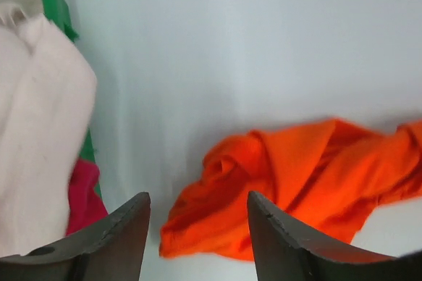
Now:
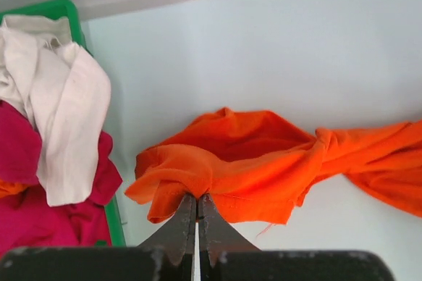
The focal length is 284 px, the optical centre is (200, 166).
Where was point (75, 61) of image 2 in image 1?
[39, 46]
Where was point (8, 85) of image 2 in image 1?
out of view
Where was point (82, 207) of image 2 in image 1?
hidden
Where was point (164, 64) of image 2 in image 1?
[177, 49]
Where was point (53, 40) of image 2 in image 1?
[17, 12]
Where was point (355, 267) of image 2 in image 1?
on the gripper
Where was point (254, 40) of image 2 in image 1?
[305, 17]
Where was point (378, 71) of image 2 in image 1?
out of view
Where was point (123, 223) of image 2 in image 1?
hidden
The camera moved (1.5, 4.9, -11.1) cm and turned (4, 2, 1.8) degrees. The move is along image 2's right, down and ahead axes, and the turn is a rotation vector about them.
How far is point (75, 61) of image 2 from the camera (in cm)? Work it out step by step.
Match in image 1: (39, 46)
Lens distortion: small
Without the rotation = (39, 46) rotated by (-4, -2, -1.8) degrees = (27, 72)
Parallax in x = 27 - 75 = -48 px
Pixels from centre = 27 - 200 = -173 px
Depth = (focal length * move right - pixels from centre * move ahead) / parallax = (284 * 1.5 - (-173) * (-11.1)) / (-48) = (426 - 1920.3) / (-48) = -1494.3 / (-48) = 31.1 cm
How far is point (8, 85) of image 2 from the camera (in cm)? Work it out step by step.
Match in image 1: out of view, so can't triangulate
Depth by eye ~ 28.6 cm
